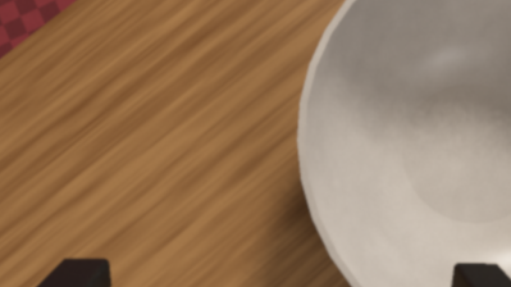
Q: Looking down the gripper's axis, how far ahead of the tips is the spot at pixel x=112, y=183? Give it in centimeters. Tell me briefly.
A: About 14.1 centimeters along the axis.
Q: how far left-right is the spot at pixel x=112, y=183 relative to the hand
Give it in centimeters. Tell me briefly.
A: Just about 9.5 centimeters left.
